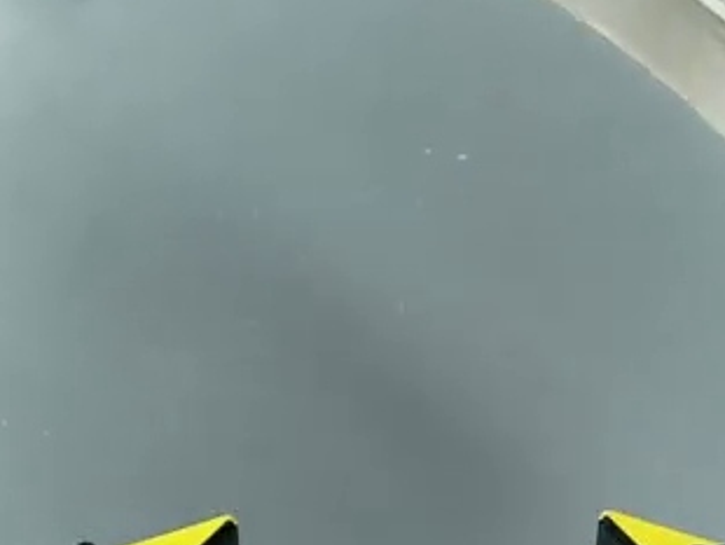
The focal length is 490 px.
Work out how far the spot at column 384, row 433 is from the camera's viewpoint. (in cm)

28.5

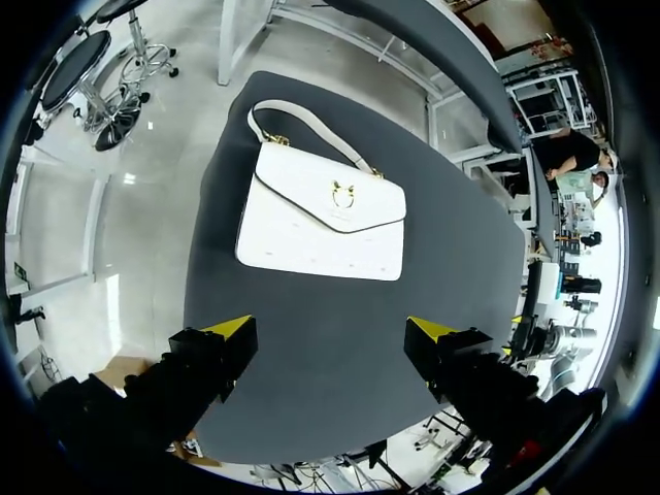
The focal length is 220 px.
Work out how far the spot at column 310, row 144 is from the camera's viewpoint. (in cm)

28.1

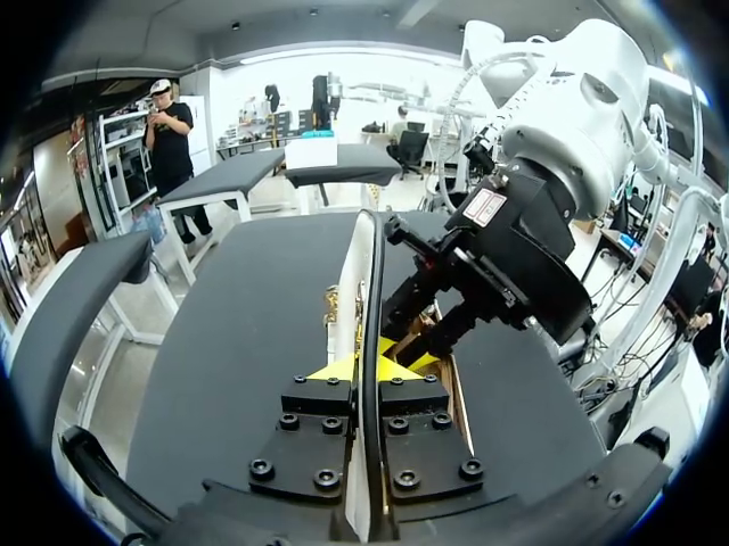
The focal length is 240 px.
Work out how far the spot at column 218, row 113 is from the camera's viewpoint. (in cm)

391.9

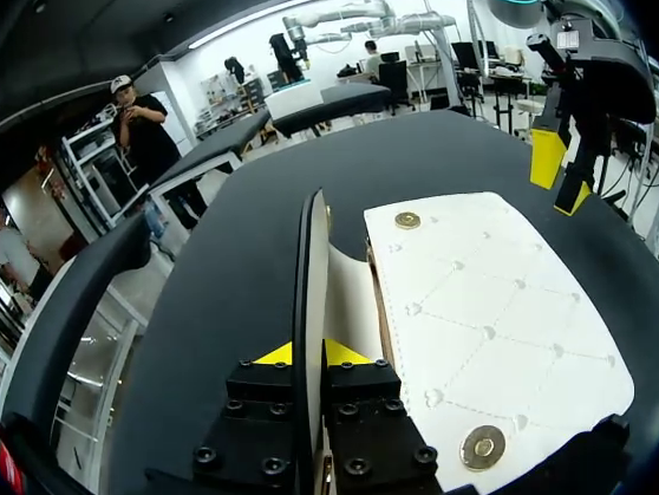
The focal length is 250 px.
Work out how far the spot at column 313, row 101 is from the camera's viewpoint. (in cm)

133.6

